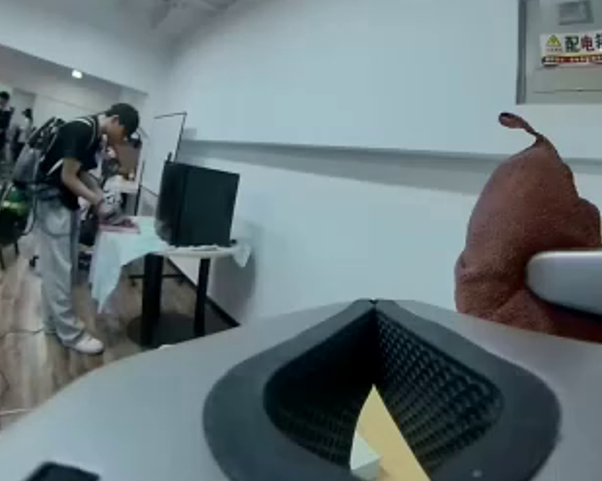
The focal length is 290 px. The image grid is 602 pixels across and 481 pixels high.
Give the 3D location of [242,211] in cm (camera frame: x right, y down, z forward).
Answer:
(-47.5, -22.6, 243.3)

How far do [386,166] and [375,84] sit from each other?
0.43 meters

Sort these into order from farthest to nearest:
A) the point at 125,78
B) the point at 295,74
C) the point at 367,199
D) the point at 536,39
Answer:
the point at 125,78 > the point at 295,74 > the point at 367,199 > the point at 536,39

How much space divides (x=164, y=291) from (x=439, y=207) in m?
2.65

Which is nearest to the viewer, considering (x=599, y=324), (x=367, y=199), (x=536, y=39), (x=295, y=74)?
(x=599, y=324)

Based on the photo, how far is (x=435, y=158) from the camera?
123.0 cm

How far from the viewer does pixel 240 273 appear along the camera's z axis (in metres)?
2.42

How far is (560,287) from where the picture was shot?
0.11 m

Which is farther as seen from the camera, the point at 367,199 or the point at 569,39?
the point at 367,199

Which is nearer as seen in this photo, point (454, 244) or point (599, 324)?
point (599, 324)

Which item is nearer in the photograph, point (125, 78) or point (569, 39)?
point (569, 39)

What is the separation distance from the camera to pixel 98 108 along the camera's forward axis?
13.310 feet

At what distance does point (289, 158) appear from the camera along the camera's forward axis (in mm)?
2017

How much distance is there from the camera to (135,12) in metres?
3.47

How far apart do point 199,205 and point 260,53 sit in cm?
136.2

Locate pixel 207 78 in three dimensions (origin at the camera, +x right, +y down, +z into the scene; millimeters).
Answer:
(-1086, -1670, 2875)

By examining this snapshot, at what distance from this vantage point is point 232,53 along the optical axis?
2.51m

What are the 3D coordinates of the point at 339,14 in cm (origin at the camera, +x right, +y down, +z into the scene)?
(18.9, -140.5, 148.1)

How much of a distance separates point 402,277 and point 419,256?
0.460ft

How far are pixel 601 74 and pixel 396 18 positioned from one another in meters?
1.04

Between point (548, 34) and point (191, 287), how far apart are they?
11.426ft

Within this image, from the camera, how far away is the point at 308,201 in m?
1.85

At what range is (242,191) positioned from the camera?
2447 millimetres
